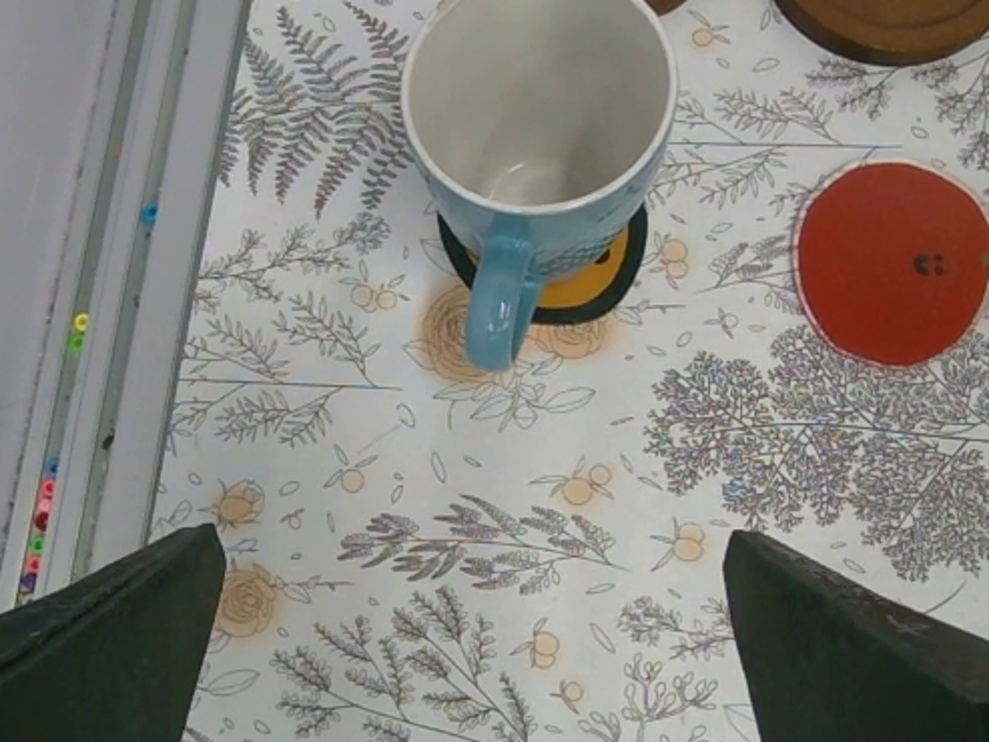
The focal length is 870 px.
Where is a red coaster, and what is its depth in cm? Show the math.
Location: (899, 253)
Edges: (801, 222), (984, 304)
Span in the image = √((984 − 801)² + (304 − 222)²) = 201 px
Physical span ≈ 7.9 cm
Depth = focal length × physical span / span in the image = 870 × 7.9 / 201 = 34.2 cm
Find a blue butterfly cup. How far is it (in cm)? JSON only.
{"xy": [538, 77], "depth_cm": 31.1}
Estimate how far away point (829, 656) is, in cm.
10.6
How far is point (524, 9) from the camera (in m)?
0.276
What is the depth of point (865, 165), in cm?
35.4
